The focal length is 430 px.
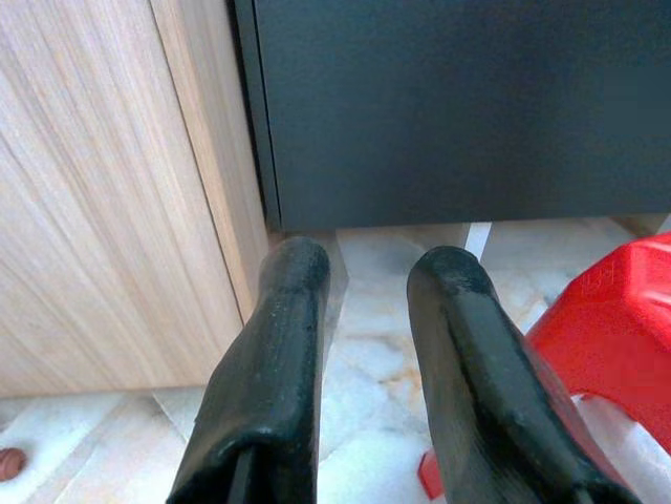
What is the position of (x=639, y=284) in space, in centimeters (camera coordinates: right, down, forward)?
(17.9, 1.9, 25.2)

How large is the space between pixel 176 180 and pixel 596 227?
0.975 metres

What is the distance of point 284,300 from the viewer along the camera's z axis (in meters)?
0.075

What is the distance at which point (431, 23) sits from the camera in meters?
0.443

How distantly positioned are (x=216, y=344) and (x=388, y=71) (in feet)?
1.247

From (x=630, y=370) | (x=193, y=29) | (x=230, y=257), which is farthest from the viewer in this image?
(x=230, y=257)

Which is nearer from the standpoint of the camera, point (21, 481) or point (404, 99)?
point (404, 99)

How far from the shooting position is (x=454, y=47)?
0.461 metres

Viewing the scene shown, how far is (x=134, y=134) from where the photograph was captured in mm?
325

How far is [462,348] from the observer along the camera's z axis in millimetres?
67

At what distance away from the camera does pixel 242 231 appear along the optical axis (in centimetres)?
44.4

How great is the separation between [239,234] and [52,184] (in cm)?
16.3

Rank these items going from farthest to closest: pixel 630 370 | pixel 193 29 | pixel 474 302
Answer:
1. pixel 193 29
2. pixel 630 370
3. pixel 474 302

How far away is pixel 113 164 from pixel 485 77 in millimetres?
399

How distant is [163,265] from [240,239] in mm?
80

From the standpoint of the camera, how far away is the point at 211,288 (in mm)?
452

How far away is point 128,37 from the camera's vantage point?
0.908 ft

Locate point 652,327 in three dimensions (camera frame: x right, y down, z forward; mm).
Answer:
(171, 41, 232)

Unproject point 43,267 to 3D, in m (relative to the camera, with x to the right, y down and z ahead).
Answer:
(-0.291, 0.015, 0.420)

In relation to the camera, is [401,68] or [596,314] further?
[401,68]

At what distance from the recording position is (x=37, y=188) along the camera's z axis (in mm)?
355

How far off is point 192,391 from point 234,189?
16.97 inches

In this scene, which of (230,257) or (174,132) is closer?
(174,132)
